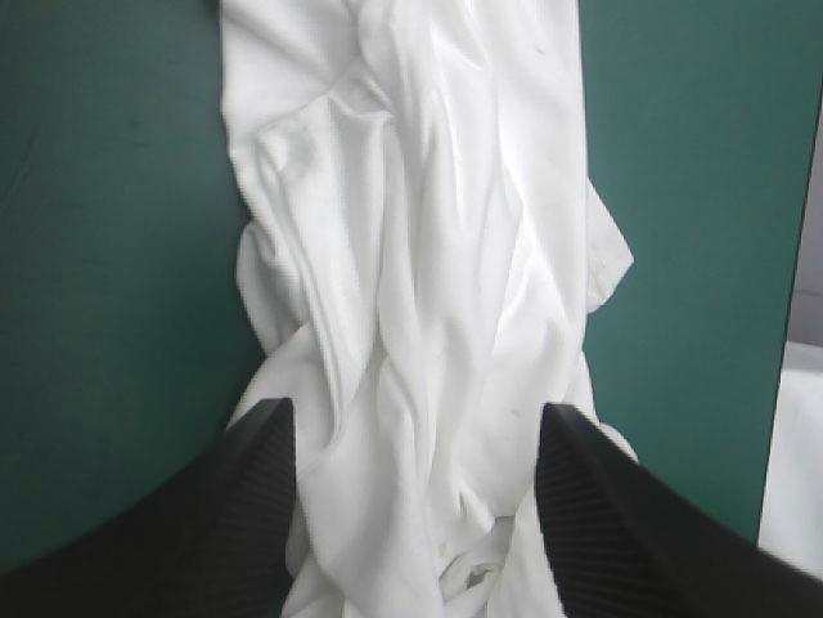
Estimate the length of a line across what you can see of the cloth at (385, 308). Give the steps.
Actual size ≈ 16.9 cm
Endpoints: (246, 311), (599, 305)
Apparent size = sqrt((599 - 246)^2 + (311 - 305)^2) = 353 px
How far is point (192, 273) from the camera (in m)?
0.26
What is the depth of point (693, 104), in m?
0.33
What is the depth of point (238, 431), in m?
0.10
